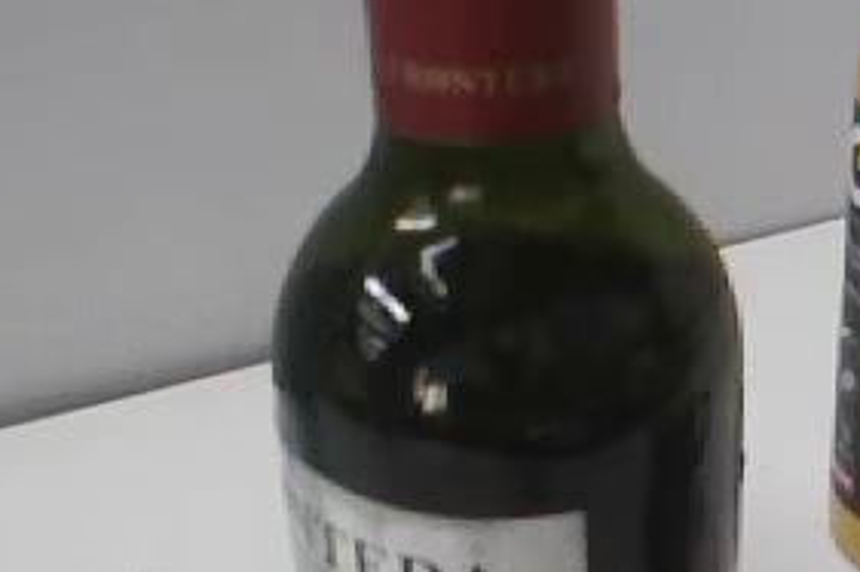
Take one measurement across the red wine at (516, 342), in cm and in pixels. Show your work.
Physical size ~ 6.2 cm
Opposite edges: (273, 342), (739, 342)
Apparent size = 739 - 273 = 466 px
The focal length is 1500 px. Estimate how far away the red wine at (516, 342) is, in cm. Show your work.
Distance = focal length * physical size / apparent size = 1500 * 6.2 / 466 = 20.0 cm
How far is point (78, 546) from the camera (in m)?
0.41
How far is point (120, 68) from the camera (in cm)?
43.9
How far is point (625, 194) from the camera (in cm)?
19.4
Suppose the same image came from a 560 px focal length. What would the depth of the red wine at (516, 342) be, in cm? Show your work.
Distance = focal length * physical size / apparent size = 560 * 6.2 / 466 = 7.5 cm
